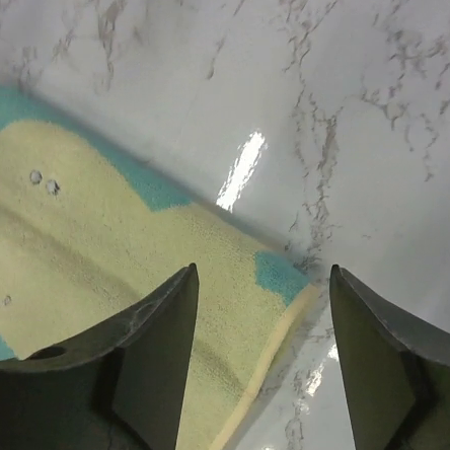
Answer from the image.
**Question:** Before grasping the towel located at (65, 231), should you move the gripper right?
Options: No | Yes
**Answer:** No

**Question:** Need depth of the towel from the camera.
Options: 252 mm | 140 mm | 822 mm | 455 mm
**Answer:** 252 mm

